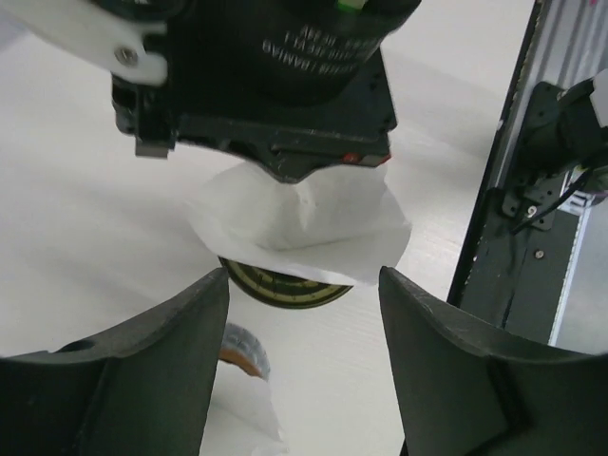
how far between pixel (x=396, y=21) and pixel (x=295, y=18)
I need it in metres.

0.028

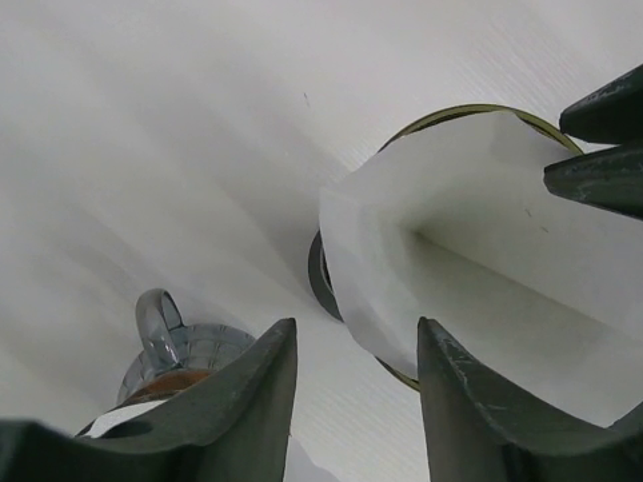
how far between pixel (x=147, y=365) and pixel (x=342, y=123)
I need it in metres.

0.213

